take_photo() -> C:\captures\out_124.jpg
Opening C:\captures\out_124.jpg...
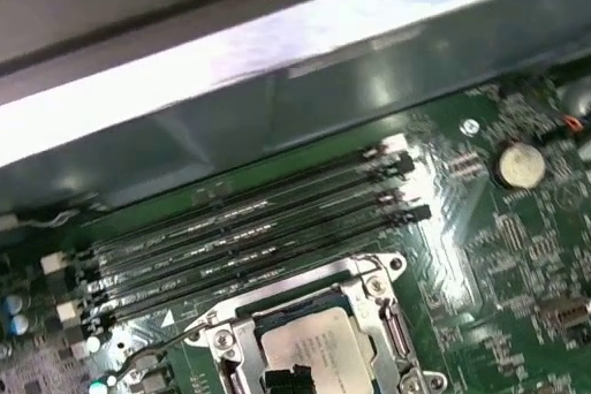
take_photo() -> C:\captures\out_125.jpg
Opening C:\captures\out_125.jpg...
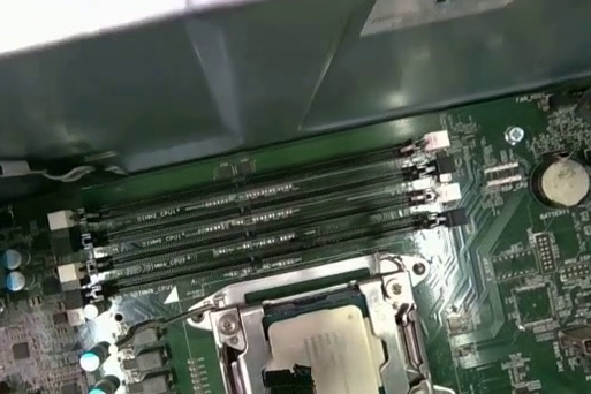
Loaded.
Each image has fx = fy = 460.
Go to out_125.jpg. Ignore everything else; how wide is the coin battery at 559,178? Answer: The physical width of the coin battery at 559,178 comes out to 2.3 centimeters.
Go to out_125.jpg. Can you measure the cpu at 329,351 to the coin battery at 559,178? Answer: The Euclidean distance from the cpu at 329,351 to the coin battery at 559,178 measures 11.9 centimeters.
